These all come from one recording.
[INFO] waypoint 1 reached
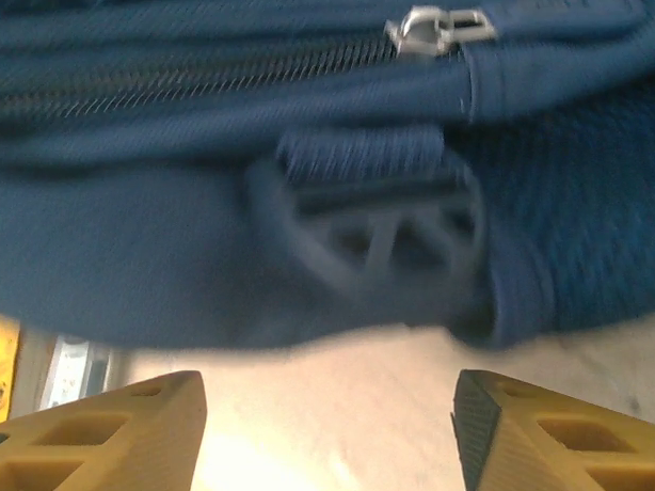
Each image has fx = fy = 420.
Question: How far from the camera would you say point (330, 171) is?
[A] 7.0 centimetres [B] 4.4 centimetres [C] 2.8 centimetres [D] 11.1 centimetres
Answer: A

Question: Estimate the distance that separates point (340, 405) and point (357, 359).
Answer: 2.0 centimetres.

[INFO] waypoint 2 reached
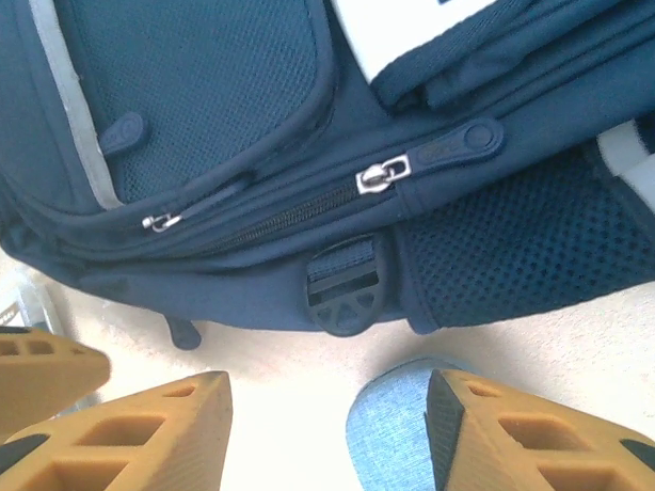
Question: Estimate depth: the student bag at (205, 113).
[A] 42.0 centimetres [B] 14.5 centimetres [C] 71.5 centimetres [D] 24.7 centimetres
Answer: B

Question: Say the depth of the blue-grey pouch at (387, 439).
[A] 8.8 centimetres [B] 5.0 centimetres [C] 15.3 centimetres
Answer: C

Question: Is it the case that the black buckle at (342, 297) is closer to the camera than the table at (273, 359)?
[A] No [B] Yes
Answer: B

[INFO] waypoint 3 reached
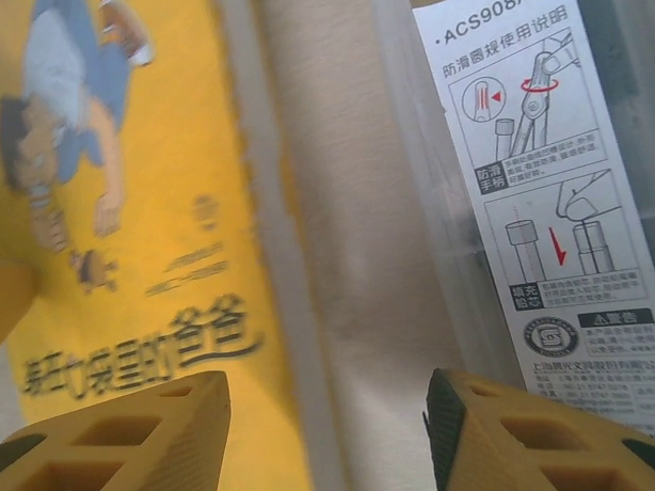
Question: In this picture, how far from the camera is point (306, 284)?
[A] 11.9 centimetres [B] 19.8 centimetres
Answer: A

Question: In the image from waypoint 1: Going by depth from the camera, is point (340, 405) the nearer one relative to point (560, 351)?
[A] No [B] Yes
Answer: A

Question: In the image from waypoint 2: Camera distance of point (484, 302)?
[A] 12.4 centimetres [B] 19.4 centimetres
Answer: A

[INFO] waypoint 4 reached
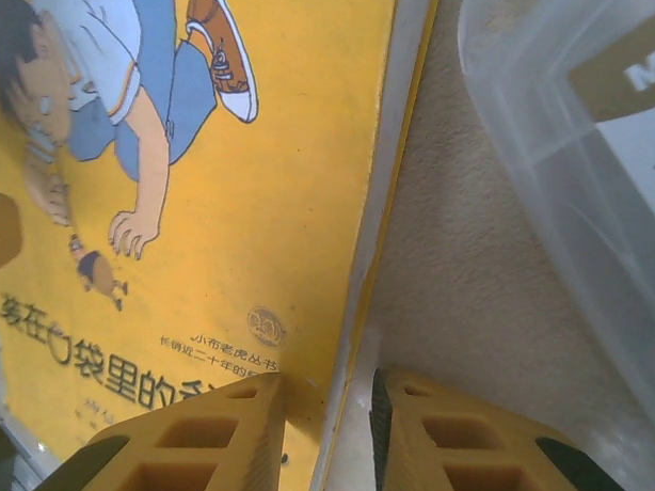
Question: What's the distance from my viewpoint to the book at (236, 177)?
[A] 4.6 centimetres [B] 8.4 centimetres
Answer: B

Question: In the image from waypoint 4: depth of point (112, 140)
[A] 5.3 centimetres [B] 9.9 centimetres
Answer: B

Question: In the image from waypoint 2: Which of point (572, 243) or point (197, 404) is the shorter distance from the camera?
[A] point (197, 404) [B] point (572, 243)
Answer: A

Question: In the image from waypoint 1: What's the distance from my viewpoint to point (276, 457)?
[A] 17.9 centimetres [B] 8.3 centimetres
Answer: A

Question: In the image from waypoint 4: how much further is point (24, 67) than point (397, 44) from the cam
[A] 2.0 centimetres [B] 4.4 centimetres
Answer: B

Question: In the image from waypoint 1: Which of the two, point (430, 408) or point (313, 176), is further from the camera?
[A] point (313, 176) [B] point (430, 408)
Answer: B

